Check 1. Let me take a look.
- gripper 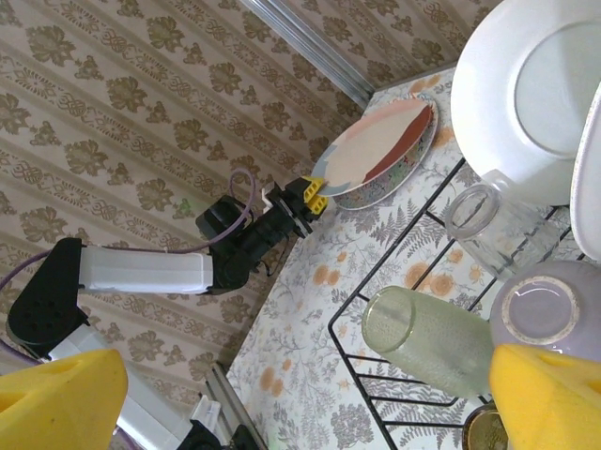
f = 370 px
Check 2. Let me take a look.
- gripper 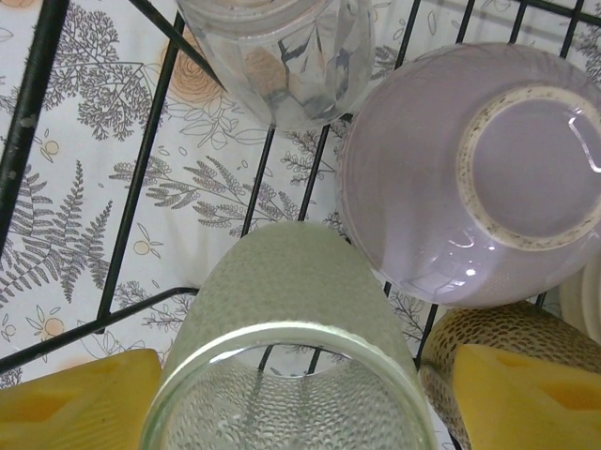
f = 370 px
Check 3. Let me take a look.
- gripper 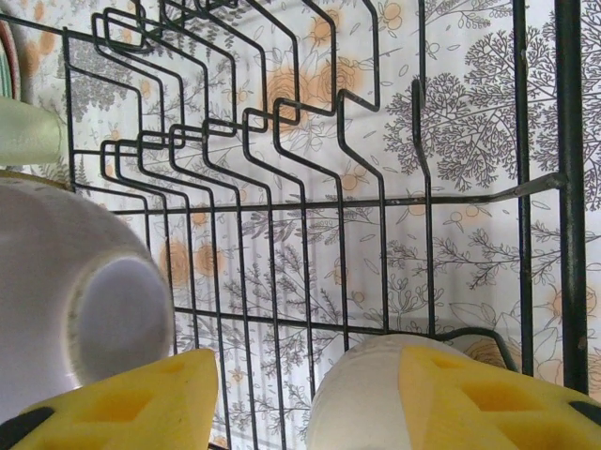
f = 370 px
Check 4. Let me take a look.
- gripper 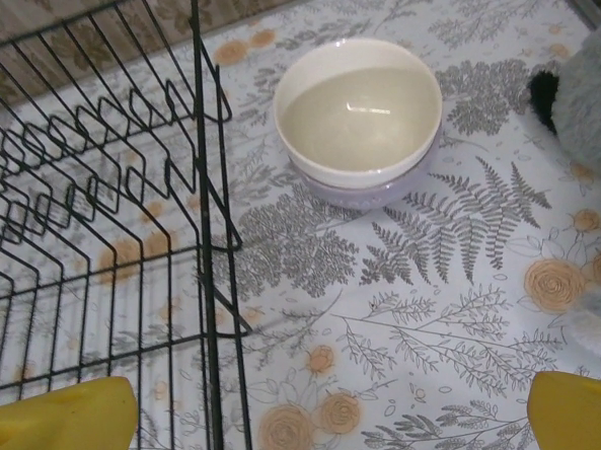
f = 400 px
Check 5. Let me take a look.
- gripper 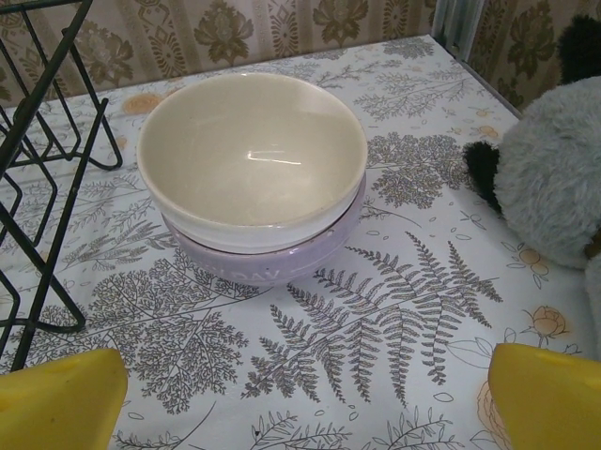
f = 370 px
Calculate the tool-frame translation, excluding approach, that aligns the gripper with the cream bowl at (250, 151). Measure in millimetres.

33 left / 16 up

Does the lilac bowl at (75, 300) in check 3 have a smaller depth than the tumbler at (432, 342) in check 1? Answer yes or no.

yes

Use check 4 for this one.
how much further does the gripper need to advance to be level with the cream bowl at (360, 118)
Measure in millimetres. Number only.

258

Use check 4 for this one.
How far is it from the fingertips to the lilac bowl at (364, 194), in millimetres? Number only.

188

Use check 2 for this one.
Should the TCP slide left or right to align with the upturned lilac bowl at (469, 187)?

right

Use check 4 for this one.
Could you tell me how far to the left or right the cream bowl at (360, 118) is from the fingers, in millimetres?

27 right

